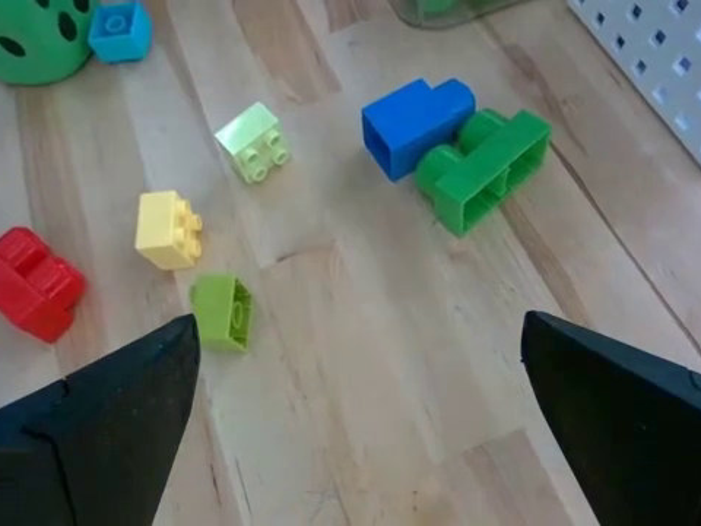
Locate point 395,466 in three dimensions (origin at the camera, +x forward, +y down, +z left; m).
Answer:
(0.217, 0.092, -0.020)

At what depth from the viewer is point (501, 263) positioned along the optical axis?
0.247 metres

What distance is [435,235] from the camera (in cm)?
25.6

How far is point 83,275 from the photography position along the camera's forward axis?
26.7cm

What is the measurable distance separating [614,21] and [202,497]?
13.08 inches

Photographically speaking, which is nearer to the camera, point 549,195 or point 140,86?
point 549,195

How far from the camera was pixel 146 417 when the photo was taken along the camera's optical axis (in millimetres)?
79

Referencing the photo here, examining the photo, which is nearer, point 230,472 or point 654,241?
point 230,472

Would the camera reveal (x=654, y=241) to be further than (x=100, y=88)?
No

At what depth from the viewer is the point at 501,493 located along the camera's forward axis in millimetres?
209

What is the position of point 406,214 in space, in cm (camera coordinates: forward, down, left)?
(26.3, -2.7, -3.0)

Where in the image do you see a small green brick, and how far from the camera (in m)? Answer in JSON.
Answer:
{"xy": [221, 313], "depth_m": 0.218}

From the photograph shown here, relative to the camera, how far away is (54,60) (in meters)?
0.305

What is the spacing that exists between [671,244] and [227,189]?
23.8cm

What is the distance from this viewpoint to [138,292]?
0.852 ft

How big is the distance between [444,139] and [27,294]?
9.09 inches

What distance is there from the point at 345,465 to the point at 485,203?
14.9cm

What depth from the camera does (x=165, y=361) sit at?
0.279ft
